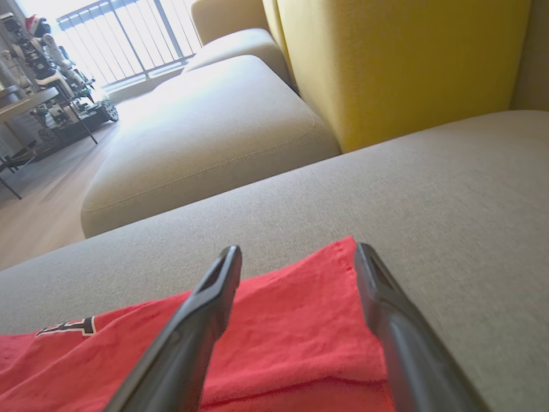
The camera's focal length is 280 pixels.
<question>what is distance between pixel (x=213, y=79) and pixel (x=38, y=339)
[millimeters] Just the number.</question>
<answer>1065</answer>
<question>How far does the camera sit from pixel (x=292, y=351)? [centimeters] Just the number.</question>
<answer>15.8</answer>
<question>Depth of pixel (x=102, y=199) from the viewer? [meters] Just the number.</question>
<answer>0.580</answer>
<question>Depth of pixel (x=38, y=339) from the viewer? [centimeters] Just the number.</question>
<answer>22.6</answer>
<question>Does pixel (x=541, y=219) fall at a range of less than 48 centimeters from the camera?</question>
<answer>Yes.</answer>
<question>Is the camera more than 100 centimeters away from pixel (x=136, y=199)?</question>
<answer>No.</answer>
